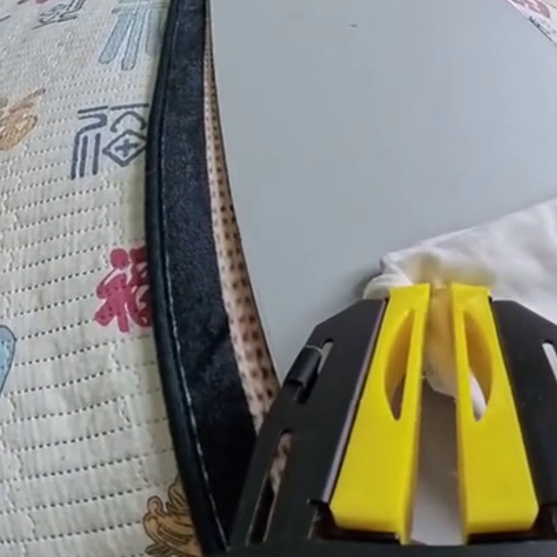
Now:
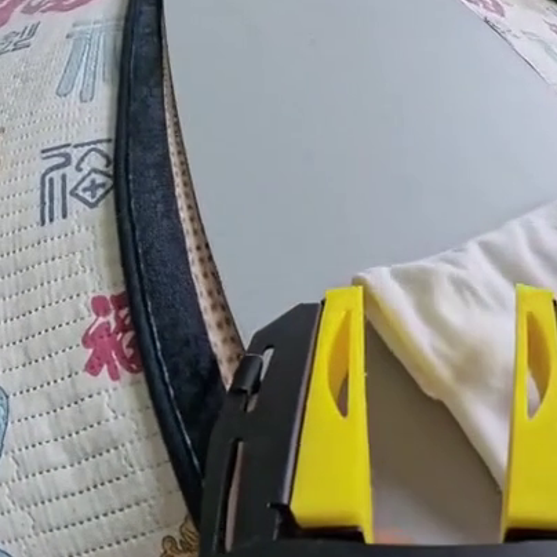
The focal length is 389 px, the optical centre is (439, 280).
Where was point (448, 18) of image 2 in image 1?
[492, 14]
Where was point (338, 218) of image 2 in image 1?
[367, 190]
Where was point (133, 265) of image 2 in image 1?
[155, 221]
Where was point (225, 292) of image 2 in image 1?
[243, 254]
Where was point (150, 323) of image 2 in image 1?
[166, 278]
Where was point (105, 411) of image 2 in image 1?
[109, 362]
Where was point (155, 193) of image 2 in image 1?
[185, 155]
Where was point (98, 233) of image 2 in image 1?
[126, 190]
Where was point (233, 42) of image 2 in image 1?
[276, 22]
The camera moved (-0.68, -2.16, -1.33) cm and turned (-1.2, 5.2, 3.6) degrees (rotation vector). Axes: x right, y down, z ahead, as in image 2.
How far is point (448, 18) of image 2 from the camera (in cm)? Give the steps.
Same point in image 1: (492, 14)
Lens distortion: too large to triangulate
Estimated depth: about 61.2 cm
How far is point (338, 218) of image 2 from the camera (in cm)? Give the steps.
Same point in image 1: (367, 190)
Lens distortion: small
Corrected for the turn = (367, 190) rotated by (1.2, -5.2, -3.6) degrees = (323, 185)
Parallax in y = 185 - 218 = -33 px
Pixels from centre = 185 - 280 = -95 px
Depth = (focal length * move down - pixels from centre * move ahead) / parallax = (389 * (-2.16) - (-95) * (-1.33)) / (-33) = (-840.24 - 126.35) / (-33) = -966.59 / (-33) = 29.3 cm
